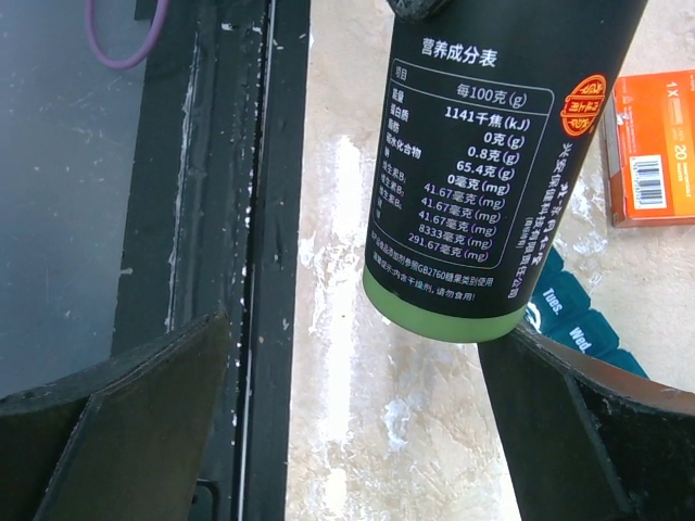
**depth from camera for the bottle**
~81 millimeters

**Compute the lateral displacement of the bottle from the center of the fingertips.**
29 millimeters to the right

